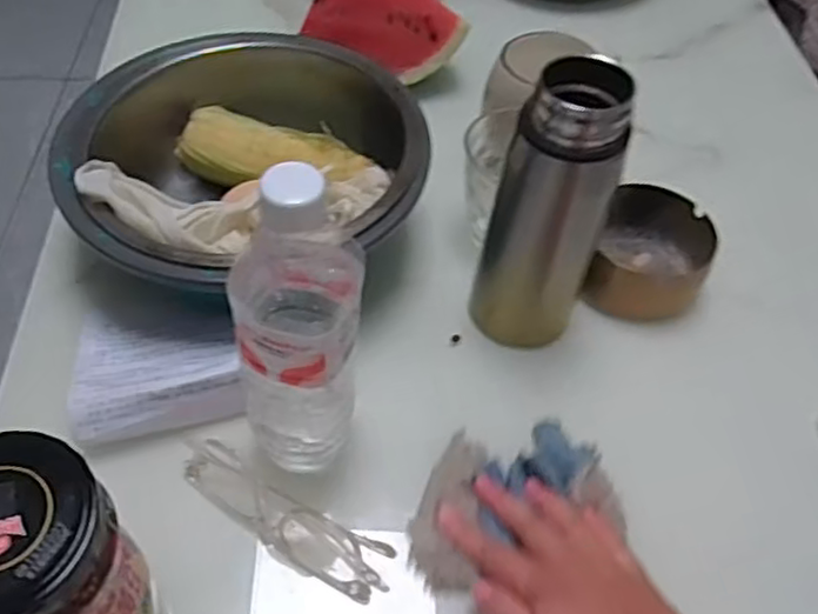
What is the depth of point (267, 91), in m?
0.539
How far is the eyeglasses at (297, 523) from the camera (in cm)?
46.7
